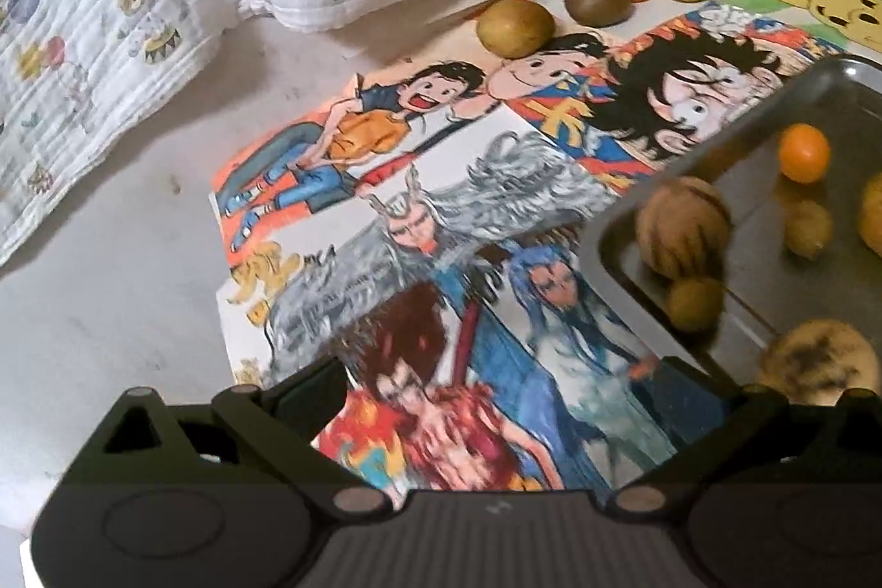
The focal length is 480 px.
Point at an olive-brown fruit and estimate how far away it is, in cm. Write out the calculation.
Location: (683, 228)
Edge pixels: (676, 178), (690, 276)
Span in pixels = √((690 − 676)² + (276 − 178)²) = 99 px
Actual span ≈ 4.7 cm
Depth = focal length × actual span ÷ span in pixels = 480 × 4.7 ÷ 99 = 22.8 cm
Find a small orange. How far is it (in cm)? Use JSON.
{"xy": [802, 144], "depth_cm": 23.2}
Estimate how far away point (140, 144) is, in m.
0.345
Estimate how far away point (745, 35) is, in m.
0.365
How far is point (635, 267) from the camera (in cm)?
24.7
